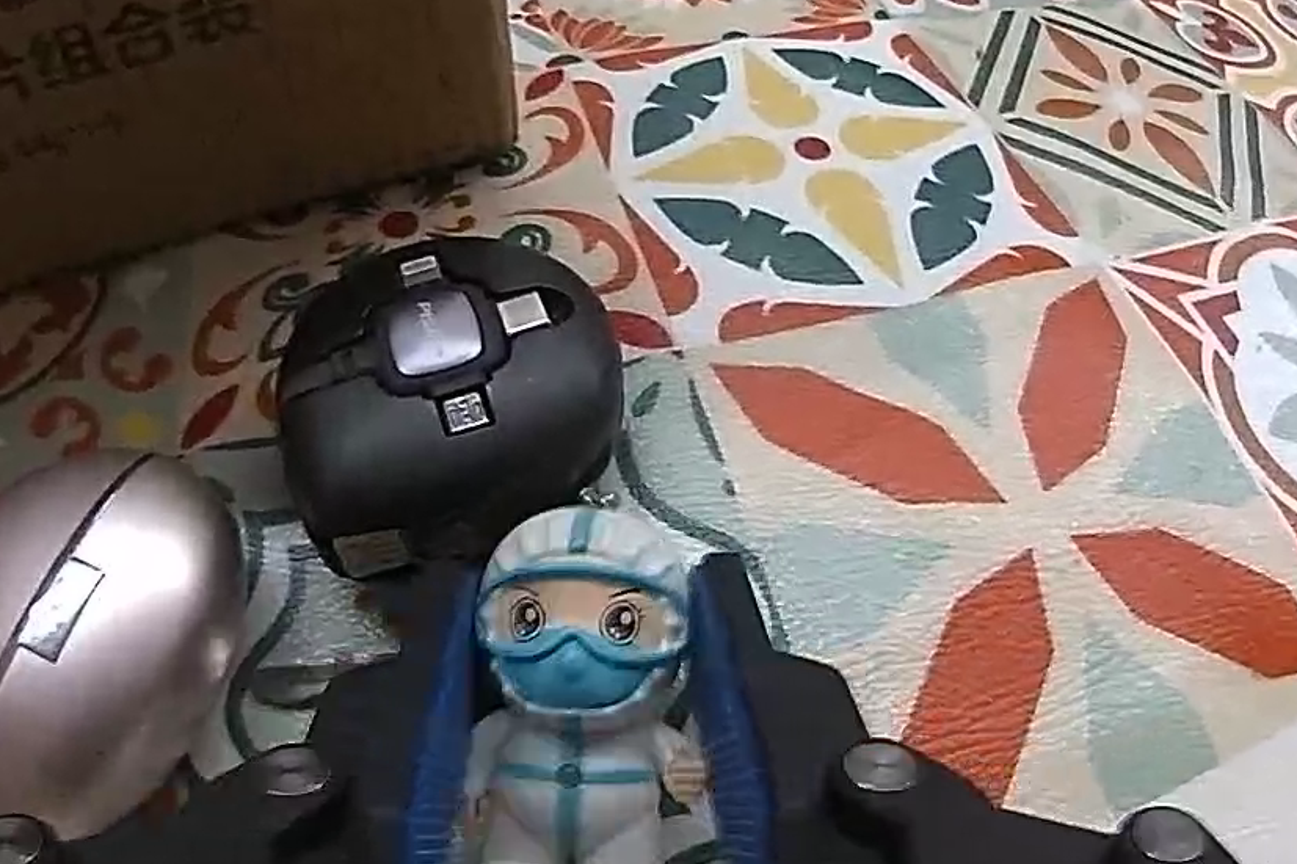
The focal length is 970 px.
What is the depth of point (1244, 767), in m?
0.107
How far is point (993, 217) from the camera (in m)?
0.186
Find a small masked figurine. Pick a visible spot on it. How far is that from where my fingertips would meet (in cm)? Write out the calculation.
Where the fingertips would meet: pixel (587, 605), depth ≈ 12.9 cm
Small masked figurine: pixel (577, 747), depth ≈ 10.3 cm
Ahead = object depth − fingertip depth = 10.3 − 12.9 = -2.6 cm
Right of the fingertips ≈ -0.1 cm
Down from the fingertips ≈ 1.0 cm
Total distance = √(ahead² + right² + down²) = √((-2.6)² + (-0.1)² + 1.0²) = 2.8 cm
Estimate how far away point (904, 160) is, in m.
0.200
